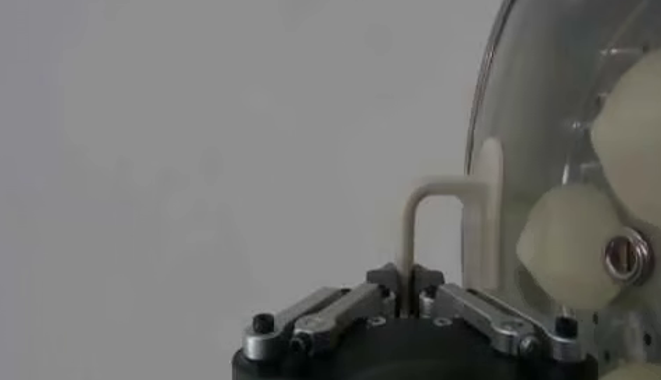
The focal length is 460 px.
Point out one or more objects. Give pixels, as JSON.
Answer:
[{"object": "lid", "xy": [556, 88]}]

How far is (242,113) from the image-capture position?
1.735 ft

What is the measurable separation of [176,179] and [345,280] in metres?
0.222

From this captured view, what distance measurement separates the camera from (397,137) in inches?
21.05

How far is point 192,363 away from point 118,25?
1.256 ft

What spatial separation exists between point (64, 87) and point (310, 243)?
0.316 meters

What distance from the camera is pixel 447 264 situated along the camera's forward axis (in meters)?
0.542

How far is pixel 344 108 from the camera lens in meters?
0.532

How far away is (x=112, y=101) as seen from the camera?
52.2 cm

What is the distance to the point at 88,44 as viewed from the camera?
51.8 centimetres

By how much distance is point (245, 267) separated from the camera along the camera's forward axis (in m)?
0.537

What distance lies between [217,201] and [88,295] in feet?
0.555

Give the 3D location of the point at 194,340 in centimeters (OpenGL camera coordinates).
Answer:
(-15.0, -16.7, -54.0)

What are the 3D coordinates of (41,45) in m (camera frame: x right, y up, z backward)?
(-0.310, 0.156, -0.516)

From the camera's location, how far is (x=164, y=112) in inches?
20.71
